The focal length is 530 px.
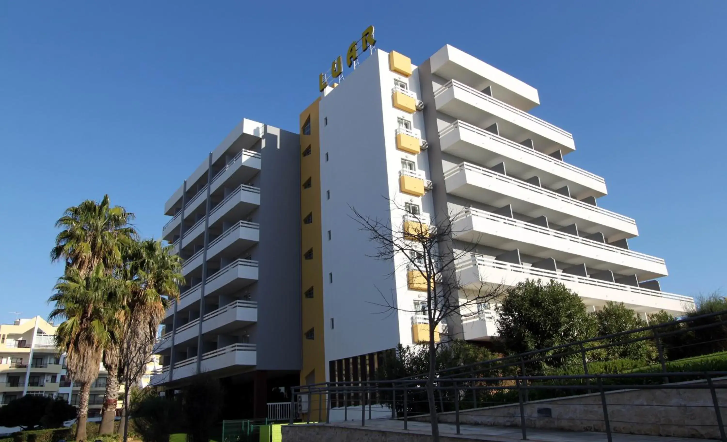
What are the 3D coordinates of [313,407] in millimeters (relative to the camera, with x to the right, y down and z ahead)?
(-2839, 10657, 30281)

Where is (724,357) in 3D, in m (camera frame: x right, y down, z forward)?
(8.24, 3.11, 12.05)

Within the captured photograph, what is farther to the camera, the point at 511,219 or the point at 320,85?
the point at 320,85

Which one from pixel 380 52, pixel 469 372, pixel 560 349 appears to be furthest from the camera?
pixel 380 52

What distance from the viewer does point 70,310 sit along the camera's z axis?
85.1 ft

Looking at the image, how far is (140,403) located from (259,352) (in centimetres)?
1043

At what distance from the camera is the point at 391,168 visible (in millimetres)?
29609

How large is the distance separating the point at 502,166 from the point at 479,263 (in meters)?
9.05

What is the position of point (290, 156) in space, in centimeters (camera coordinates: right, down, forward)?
(-536, -477, 3903)

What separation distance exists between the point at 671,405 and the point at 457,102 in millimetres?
26914

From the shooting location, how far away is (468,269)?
90.5ft

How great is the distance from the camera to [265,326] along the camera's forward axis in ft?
110

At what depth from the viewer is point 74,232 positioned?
28.5m

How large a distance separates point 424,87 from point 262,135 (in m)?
12.3

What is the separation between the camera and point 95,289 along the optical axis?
26.5 meters

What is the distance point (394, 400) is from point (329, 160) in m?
22.9

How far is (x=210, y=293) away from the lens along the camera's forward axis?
126 ft

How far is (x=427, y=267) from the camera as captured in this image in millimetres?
11883

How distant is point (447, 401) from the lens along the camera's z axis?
1448 cm

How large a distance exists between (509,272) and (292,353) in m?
14.7

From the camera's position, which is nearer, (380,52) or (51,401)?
(380,52)

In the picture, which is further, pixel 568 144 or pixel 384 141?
pixel 568 144

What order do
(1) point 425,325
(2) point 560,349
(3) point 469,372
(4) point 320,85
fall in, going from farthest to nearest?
(4) point 320,85, (1) point 425,325, (2) point 560,349, (3) point 469,372
